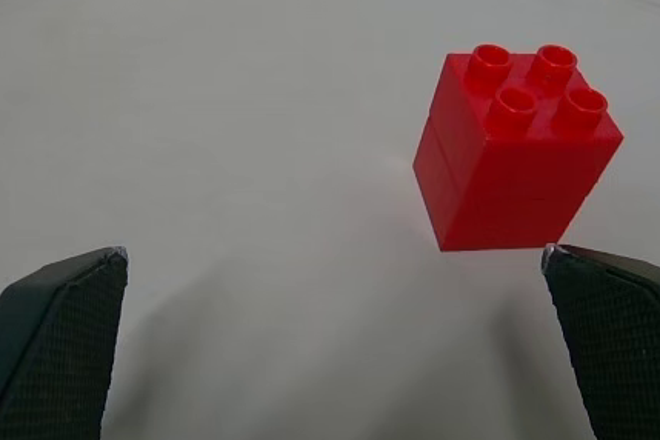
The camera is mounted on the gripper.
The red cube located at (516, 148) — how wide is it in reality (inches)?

Approximately 1.8 in.

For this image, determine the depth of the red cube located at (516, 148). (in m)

Approximately 0.113 m.

